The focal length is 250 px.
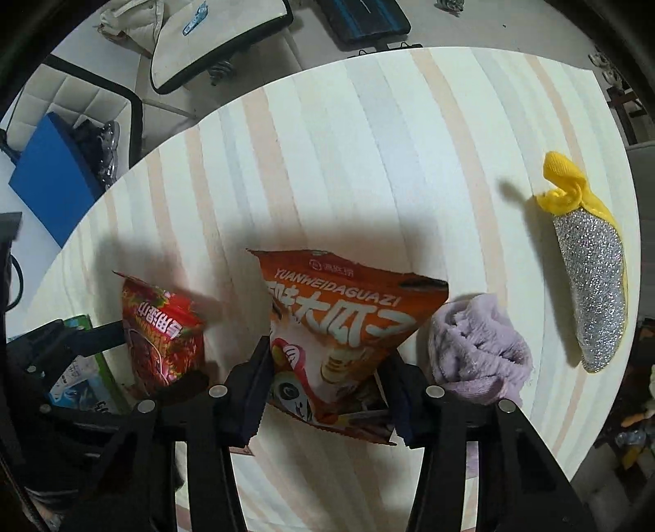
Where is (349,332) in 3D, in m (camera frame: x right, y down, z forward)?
(0.007, 0.018, 0.080)

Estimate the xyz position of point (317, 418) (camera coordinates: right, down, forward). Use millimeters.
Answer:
(-4, 58, 91)

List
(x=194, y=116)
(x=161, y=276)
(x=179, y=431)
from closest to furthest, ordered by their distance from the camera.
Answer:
(x=179, y=431), (x=161, y=276), (x=194, y=116)

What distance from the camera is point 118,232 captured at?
0.461ft

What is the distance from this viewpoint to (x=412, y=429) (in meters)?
0.06

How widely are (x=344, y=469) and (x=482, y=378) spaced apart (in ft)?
0.42

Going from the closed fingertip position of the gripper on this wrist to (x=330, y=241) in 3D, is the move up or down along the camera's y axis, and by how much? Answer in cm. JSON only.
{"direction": "up", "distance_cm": 5.3}

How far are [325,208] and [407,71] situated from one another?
0.278 ft

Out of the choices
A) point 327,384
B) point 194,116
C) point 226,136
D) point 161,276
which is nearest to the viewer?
point 327,384

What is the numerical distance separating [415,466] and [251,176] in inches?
8.27

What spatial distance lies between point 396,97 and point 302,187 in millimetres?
64

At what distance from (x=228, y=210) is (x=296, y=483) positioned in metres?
0.21

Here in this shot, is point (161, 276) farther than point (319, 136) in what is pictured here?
Yes

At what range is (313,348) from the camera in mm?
86

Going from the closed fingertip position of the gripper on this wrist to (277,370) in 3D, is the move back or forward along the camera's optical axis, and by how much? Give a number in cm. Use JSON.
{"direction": "back", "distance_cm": 3.2}

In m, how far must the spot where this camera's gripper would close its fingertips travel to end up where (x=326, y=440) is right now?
0.07

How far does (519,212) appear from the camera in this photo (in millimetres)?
92

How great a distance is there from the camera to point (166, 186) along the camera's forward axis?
0.410 feet

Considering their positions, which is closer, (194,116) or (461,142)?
(461,142)

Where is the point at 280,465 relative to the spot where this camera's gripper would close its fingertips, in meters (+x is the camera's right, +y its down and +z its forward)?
(-0.037, 0.111, 0.025)

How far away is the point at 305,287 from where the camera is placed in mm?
88

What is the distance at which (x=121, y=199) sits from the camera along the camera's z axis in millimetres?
135

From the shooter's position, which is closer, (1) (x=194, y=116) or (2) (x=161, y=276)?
(2) (x=161, y=276)

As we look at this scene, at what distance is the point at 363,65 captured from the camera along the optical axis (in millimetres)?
92

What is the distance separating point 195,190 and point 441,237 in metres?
0.13

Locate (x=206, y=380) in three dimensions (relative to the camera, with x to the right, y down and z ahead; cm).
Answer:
(-7.7, 6.7, 13.9)

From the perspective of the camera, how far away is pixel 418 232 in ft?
0.34
